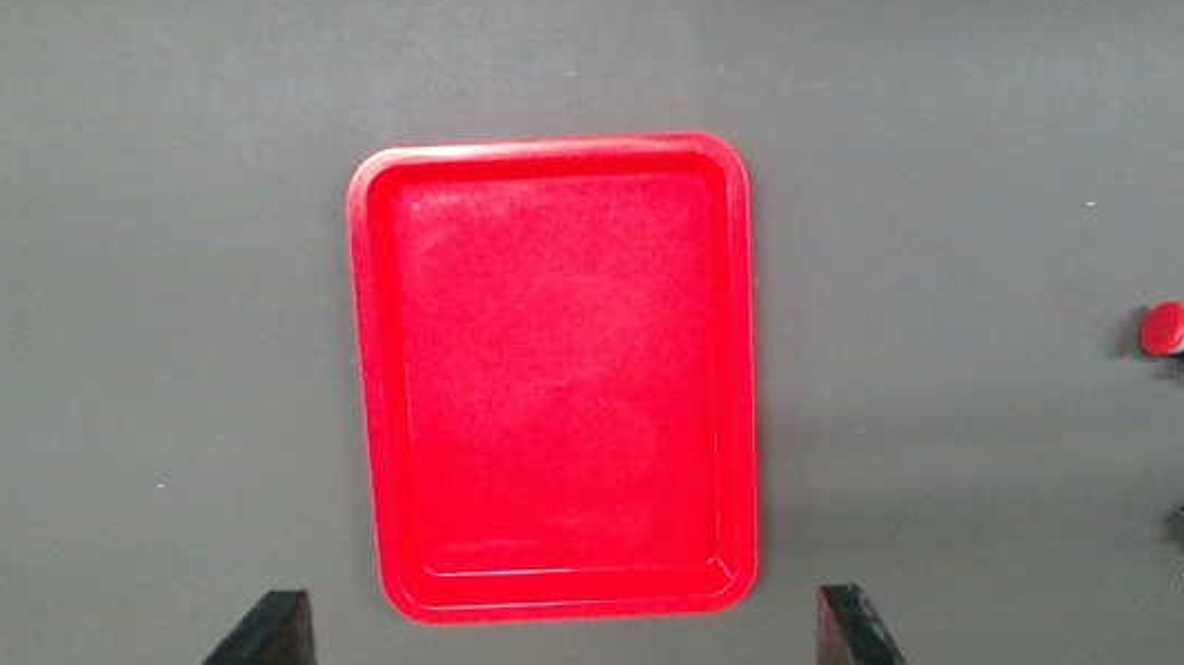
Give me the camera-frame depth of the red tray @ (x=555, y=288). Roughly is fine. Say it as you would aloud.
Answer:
six hundred two millimetres
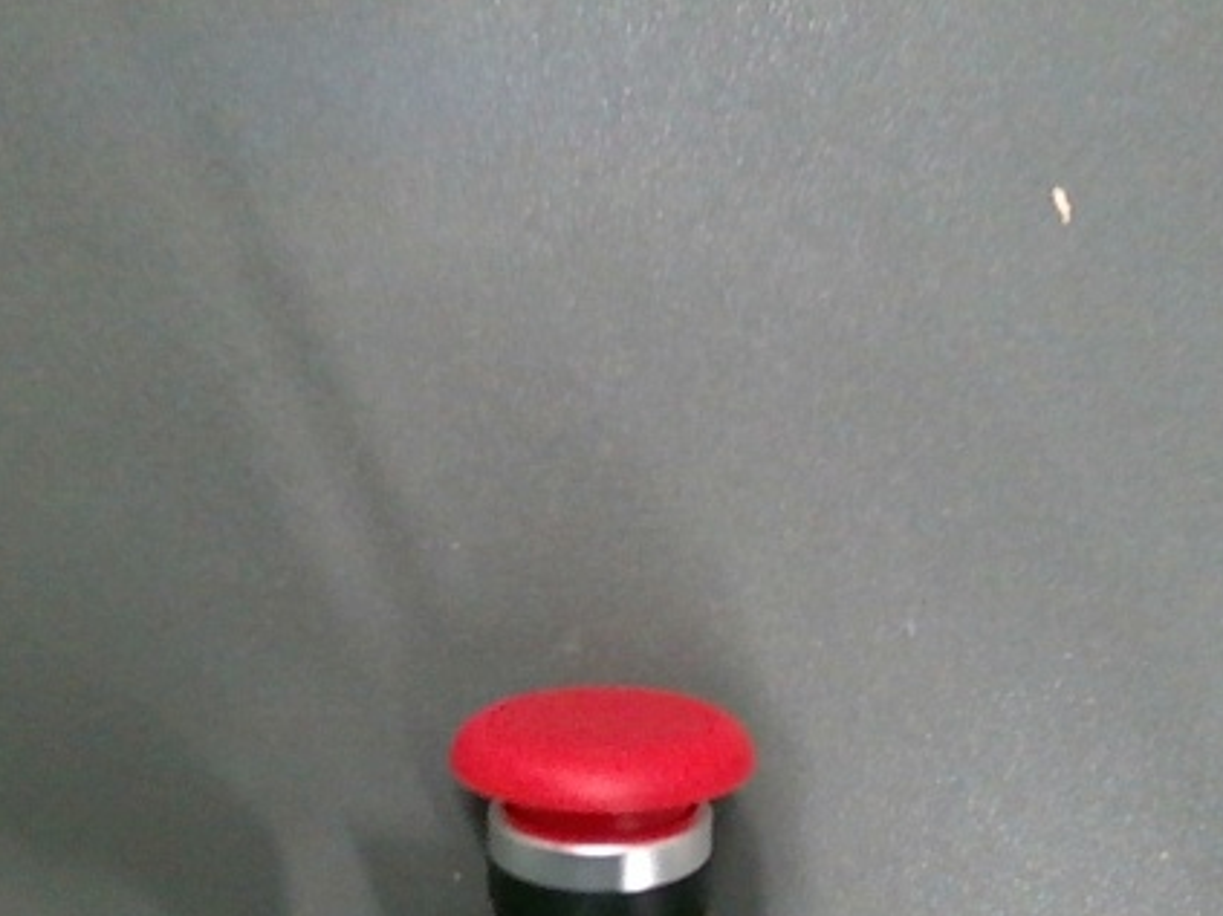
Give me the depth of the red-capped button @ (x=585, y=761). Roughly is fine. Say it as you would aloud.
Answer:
one hundred thirty-five millimetres
